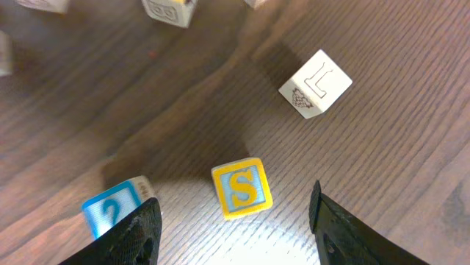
1. How far are the tips of the gripper jaws from the yellow-faced cube at x=240, y=181 in inches?
1.7 in.
